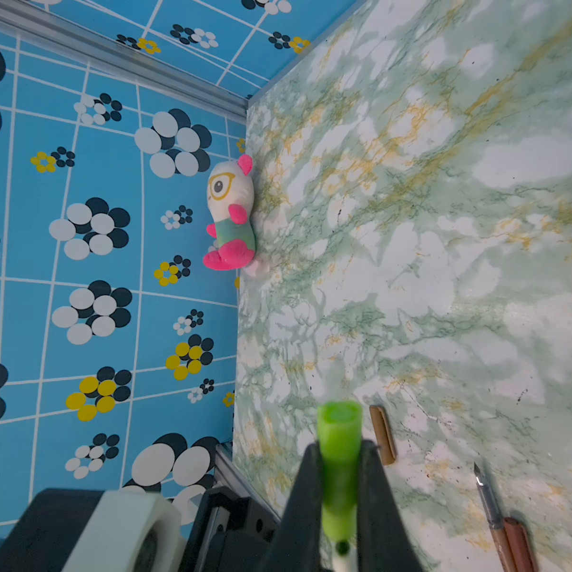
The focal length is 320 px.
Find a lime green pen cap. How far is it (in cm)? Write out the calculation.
Position in the image: (338, 413)
Endpoints: (337, 542), (340, 401)
Size in pixels = √((340 − 337)² + (542 − 401)²) = 141 px
Real size ≈ 3.8 cm
Depth = focal length × real size ÷ size in pixels = 320 × 3.8 ÷ 141 = 8.6 cm
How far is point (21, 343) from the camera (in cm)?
52.0
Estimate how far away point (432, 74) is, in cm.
32.9
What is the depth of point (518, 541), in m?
0.241
